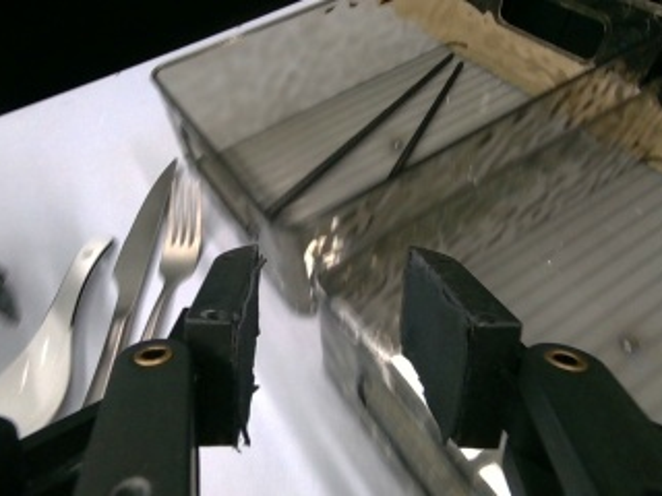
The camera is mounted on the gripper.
Straight-line distance, the metal knife located at column 137, row 257 to the metal fork located at column 178, row 249: 0.026 meters.
From the viewpoint of this photo, the metal knife located at column 137, row 257 is 0.264 meters away.
The metal fork located at column 178, row 249 lies at roughly 0.267 meters from the camera.
From the viewpoint of this photo, the surface at column 183, row 259 is 0.263 meters away.
From where the picture was taken, the surface at column 162, row 27 is about 0.432 meters away.
Measured from the camera, the surface at column 381, row 160 is 0.309 meters away.
The camera's distance to the surface at column 567, row 331 comes out to 0.233 meters.
In this image, the depth of the surface at column 317, row 261 is roughly 0.199 meters.
